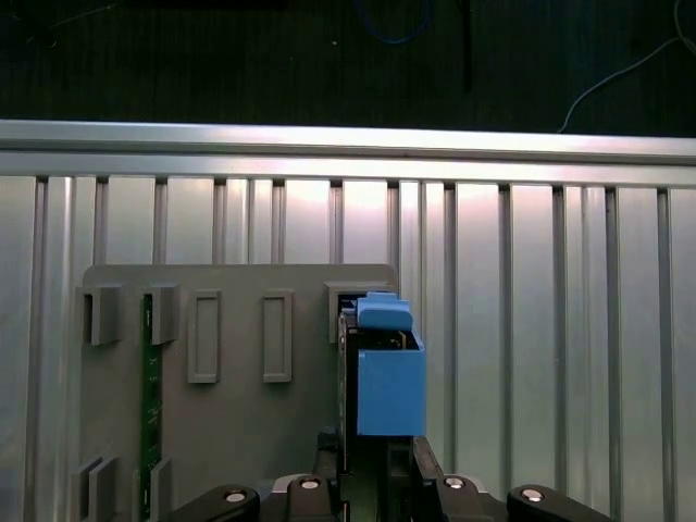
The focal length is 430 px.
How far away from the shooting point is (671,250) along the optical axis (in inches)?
12.20

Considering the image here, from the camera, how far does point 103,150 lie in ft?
0.95

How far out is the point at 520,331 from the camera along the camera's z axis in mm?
303

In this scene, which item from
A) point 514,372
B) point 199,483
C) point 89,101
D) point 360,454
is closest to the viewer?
point 360,454

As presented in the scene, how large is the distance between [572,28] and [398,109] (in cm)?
55.1

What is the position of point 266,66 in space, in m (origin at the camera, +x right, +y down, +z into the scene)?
(-0.210, -0.512, 1.098)

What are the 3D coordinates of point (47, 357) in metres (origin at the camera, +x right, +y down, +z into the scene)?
(-0.198, 0.060, 0.280)

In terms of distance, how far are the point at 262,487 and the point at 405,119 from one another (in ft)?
3.35

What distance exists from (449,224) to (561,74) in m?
1.12

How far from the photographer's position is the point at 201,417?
10.97 inches

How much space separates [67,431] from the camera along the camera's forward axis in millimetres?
278

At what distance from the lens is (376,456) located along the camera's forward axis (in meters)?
0.12

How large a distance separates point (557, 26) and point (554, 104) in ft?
0.73

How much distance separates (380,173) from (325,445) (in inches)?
8.05

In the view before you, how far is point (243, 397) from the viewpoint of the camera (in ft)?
0.92

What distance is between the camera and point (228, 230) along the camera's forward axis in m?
0.29

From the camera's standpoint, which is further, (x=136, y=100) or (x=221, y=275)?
(x=136, y=100)

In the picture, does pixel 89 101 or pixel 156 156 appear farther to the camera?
pixel 89 101

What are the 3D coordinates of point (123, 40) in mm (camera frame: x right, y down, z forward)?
(-571, -572, 1078)

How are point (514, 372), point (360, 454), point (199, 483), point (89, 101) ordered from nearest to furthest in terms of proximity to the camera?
1. point (360, 454)
2. point (199, 483)
3. point (514, 372)
4. point (89, 101)

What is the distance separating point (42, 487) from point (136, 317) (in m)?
0.13

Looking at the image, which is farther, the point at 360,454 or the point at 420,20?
the point at 420,20

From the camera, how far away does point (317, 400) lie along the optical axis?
0.931 ft
